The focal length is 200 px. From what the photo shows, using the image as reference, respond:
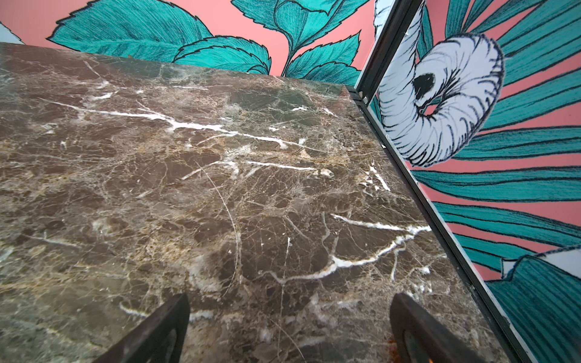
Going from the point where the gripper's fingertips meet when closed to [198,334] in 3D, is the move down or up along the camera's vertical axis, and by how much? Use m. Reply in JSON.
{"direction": "down", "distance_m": 0.041}

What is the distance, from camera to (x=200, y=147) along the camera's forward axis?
0.760 ft

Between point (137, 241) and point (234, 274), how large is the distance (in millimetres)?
81

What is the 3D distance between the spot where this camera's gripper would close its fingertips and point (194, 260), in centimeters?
10.0

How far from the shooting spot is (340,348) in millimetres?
147

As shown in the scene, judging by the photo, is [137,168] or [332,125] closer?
[137,168]

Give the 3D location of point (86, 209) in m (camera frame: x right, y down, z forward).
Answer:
(-0.167, 0.016, 0.168)

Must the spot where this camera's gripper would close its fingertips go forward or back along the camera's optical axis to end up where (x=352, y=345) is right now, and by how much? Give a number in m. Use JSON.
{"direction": "forward", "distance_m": 0.055}

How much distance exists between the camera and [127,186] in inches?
7.37

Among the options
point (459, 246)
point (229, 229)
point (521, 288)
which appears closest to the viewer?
point (229, 229)

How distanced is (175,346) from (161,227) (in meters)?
0.112

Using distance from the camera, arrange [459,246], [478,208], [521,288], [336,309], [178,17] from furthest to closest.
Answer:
[178,17]
[459,246]
[478,208]
[521,288]
[336,309]

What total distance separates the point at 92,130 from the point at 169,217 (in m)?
0.139

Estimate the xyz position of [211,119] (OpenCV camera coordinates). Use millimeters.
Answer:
(-99, -84, 264)

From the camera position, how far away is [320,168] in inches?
9.88

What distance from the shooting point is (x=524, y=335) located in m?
0.217

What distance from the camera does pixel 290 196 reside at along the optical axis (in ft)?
0.710

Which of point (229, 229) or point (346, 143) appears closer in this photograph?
point (229, 229)

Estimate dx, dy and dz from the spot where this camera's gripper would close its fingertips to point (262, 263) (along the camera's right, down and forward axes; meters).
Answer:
(-0.020, 0.008, 0.076)

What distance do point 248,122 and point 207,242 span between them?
164 mm

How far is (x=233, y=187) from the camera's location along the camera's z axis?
0.209 m

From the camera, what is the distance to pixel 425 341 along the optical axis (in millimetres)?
67

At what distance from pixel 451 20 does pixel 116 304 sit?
0.480 metres

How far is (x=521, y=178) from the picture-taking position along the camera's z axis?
22.0 centimetres

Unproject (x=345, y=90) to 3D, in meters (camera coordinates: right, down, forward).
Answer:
(0.110, -0.173, 0.387)

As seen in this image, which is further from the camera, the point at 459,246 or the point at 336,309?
the point at 459,246

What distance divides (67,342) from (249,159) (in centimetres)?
18.7
